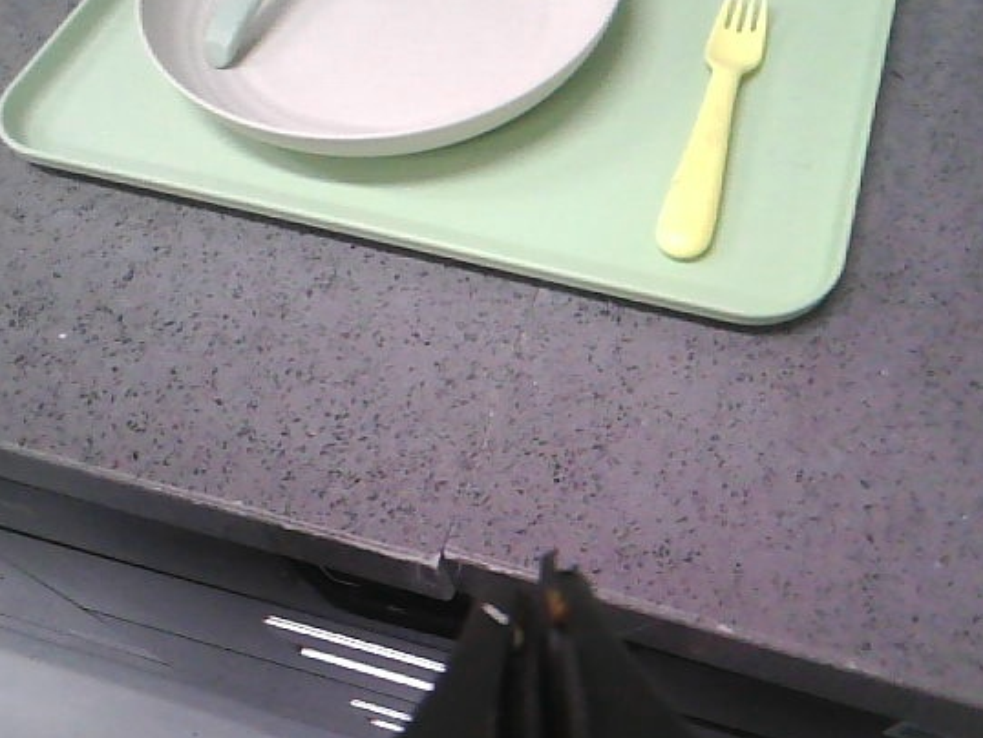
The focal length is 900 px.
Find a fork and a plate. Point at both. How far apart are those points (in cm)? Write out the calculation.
Fork: at (684, 231), depth ≈ 35.9 cm
Plate: at (348, 68), depth ≈ 42.1 cm
Gap in the image plane ≈ 16.9 cm
Depth gap = 42.1 − 35.9 = 6.2 cm
Distance = √(gap in the image plane² + depth gap²) = √(16.9² + 6.2²) = 18.0 cm
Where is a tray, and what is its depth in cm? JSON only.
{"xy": [550, 196], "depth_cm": 38.0}
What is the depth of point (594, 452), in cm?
32.2
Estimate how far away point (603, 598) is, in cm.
29.5
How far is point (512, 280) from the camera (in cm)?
36.2
